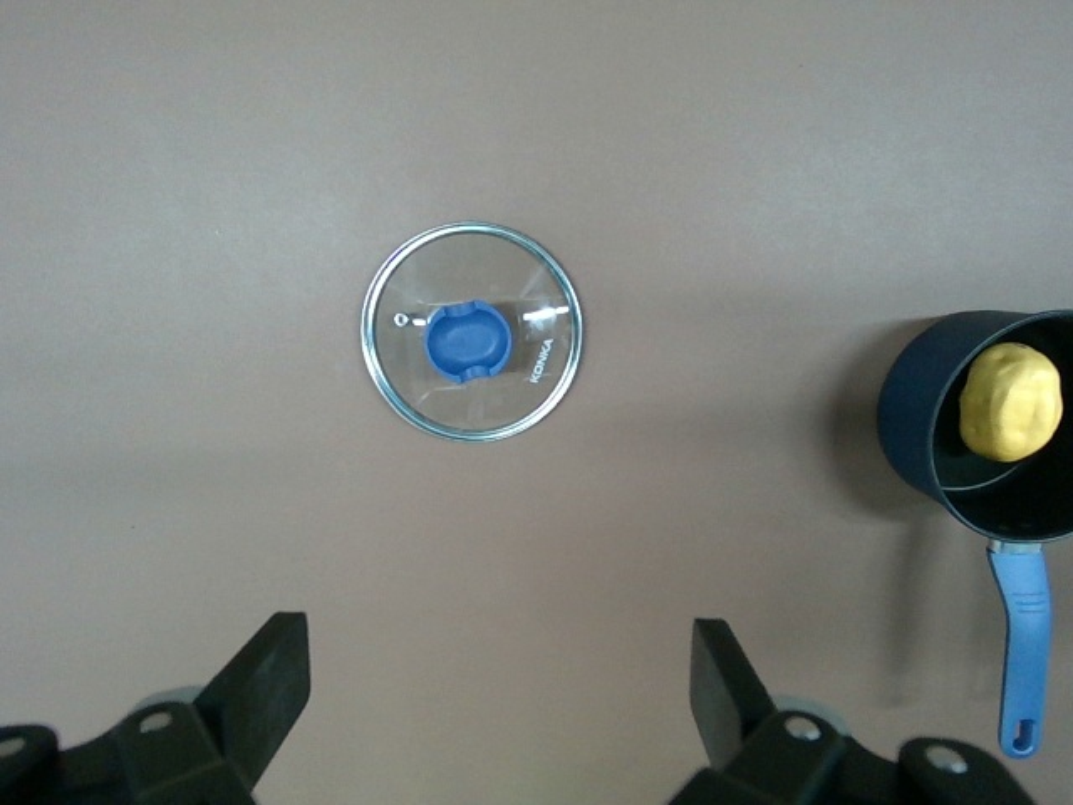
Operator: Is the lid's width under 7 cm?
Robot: No
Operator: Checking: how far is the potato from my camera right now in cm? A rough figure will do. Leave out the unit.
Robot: 48
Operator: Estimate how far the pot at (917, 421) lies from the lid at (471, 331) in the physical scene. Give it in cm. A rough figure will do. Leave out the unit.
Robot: 34
